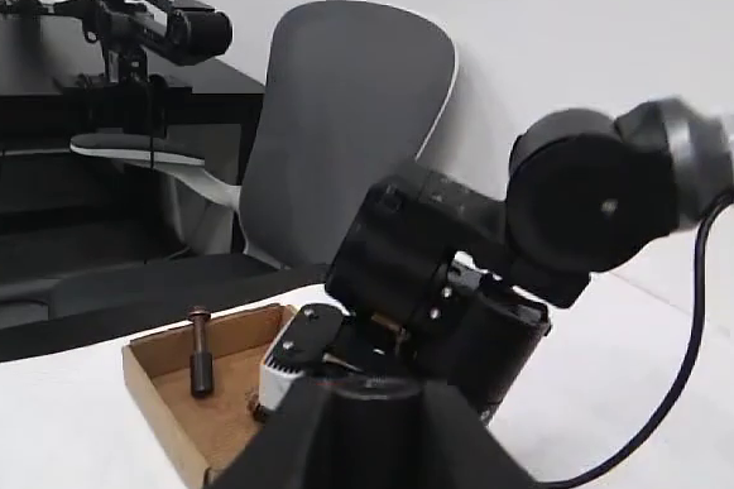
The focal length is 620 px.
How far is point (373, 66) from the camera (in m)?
1.048
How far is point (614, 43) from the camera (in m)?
0.800
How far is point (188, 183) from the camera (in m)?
1.335
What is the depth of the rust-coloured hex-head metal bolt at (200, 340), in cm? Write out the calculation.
Physical size ≈ 7.6 cm
Edge pixels: (199, 307), (202, 397)
Apparent size = √((202 - 199)² + (397 - 307)²) = 90 px
Distance from the camera = focal length · physical size / apparent size = 620 · 7.6 / 90 = 52.4 cm
